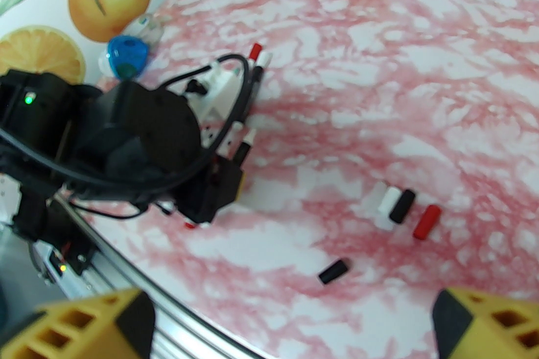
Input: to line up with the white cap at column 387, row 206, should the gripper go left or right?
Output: Right
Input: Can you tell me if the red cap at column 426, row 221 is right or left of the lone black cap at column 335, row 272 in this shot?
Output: Right
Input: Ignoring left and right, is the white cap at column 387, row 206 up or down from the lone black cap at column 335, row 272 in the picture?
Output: Up
